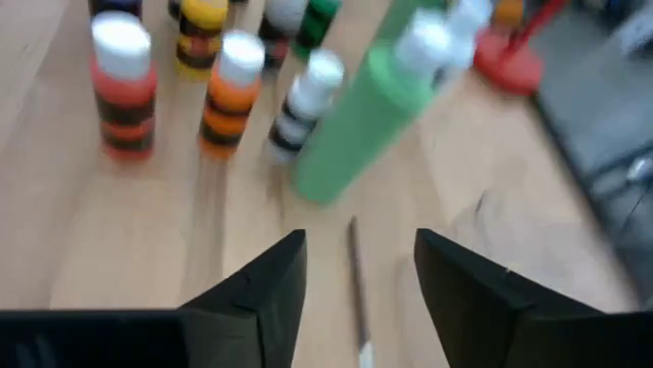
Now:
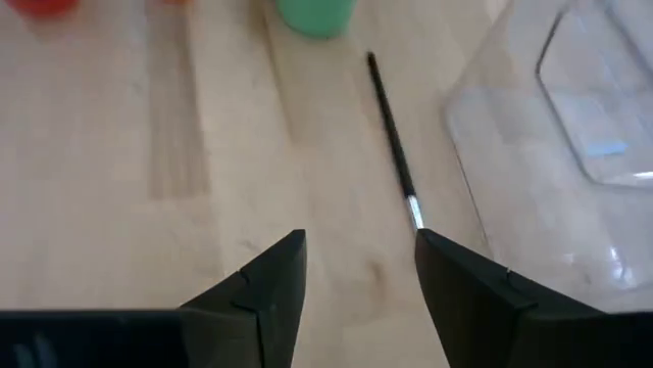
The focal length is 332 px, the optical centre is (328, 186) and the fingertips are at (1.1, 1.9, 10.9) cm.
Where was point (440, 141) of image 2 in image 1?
[392, 300]
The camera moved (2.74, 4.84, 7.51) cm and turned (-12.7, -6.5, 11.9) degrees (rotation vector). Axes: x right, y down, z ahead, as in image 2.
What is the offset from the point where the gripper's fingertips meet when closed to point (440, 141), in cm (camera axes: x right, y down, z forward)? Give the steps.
In image 1: (392, 300)
Lens distortion: small
With the camera's turn undone = (392, 300) rotated by (12.7, 6.5, -11.9) degrees = (443, 206)
Disparity in y = 206 − 141 = 65 px
Pixels from centre = 206 − 186 = 20 px
Depth = (focal length × move down − pixels from centre × move ahead) ÷ disparity = (332 × 4.84 − 20 × 7.51) ÷ 65 = (1606.88 − 150.2) ÷ 65 = 1456.68 ÷ 65 = 22.4 cm
Right of the camera = (x − centre x) × depth ÷ focal length = (440 − 328) × 22.4 ÷ 332 = 7.6 cm
Down from the camera = (y − centre y) × depth ÷ focal length = (141 − 186) × 22.4 ÷ 332 = -3.0 cm
From the fingertips = (right, down, depth) − fingertips = (7.6, -3.0, 22.4) − (1.1, 1.9, 10.9) = (6.5, -4.9, 11.5) cm
Between the fingers? no
